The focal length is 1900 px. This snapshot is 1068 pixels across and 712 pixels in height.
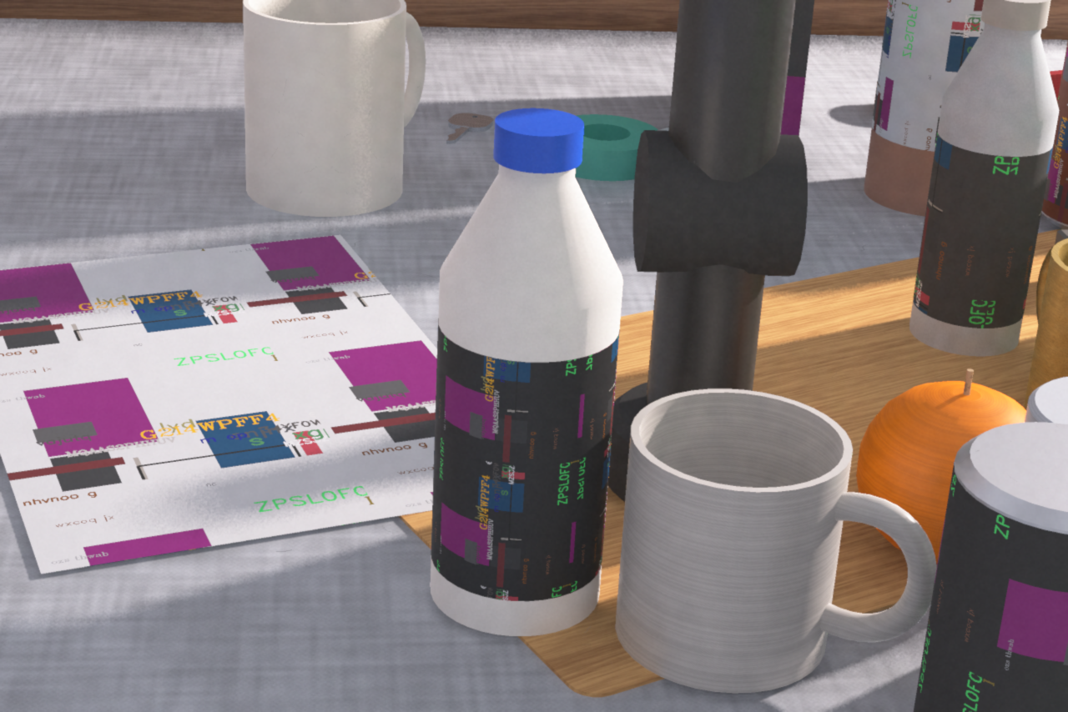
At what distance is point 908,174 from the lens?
110.2 cm

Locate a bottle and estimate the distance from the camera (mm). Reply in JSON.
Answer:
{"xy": [525, 392], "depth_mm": 644}

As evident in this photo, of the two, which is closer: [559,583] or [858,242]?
[559,583]

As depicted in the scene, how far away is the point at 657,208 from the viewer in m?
0.713

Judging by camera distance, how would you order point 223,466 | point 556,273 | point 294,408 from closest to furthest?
1. point 556,273
2. point 223,466
3. point 294,408

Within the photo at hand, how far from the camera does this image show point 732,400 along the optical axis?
0.696 meters

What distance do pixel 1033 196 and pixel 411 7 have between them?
64.1 cm

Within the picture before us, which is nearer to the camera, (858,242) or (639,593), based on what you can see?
(639,593)

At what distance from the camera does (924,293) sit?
933mm

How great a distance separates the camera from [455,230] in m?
1.051

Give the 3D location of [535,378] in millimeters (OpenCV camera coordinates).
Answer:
(0, 7, 642)

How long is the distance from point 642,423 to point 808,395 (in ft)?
0.737

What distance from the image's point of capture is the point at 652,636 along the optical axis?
2.182 ft

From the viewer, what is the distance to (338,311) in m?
0.939

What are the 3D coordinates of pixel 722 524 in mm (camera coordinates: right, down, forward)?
(63, 56, 634)

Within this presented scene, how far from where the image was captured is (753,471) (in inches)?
27.81

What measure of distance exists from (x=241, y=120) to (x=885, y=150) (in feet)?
1.326

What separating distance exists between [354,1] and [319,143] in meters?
0.104
